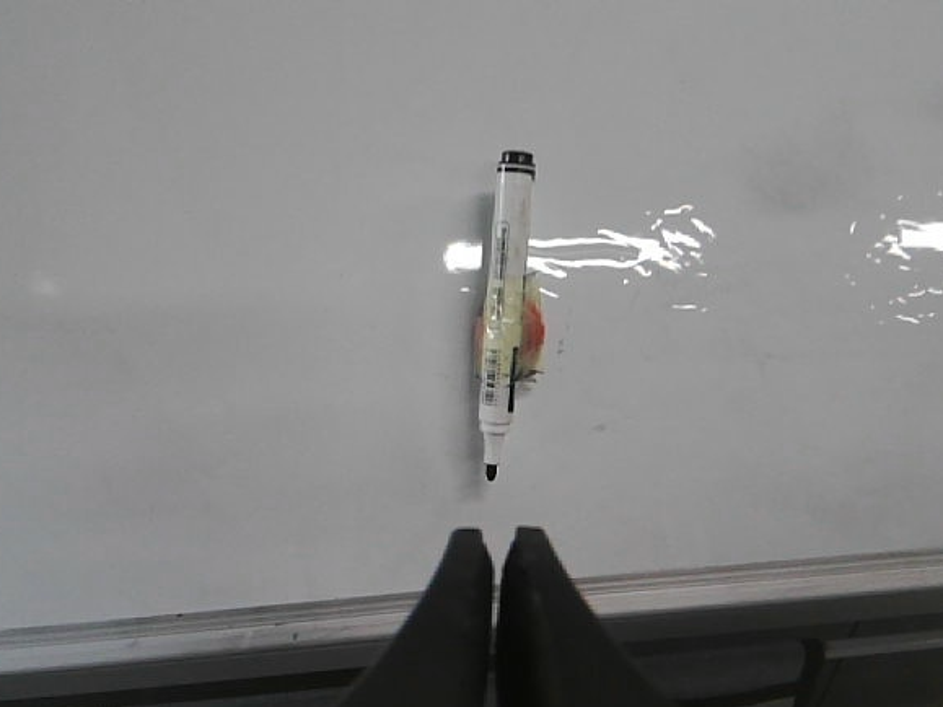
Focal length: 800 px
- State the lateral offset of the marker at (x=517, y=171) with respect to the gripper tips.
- Right by 0.011 meters
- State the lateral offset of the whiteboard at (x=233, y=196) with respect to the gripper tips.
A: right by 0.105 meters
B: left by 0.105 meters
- B: left by 0.105 meters
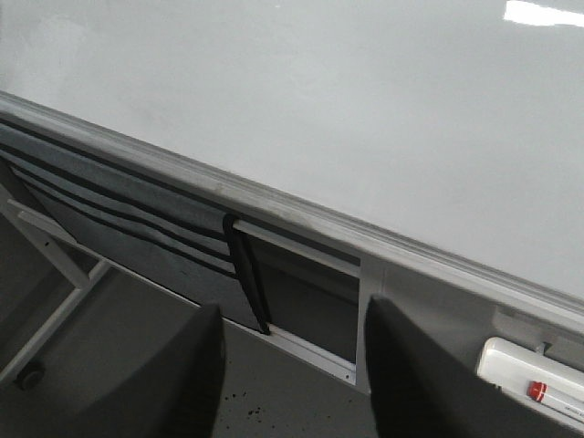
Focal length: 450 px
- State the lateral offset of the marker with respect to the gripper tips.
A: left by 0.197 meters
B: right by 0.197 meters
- B: right by 0.197 meters
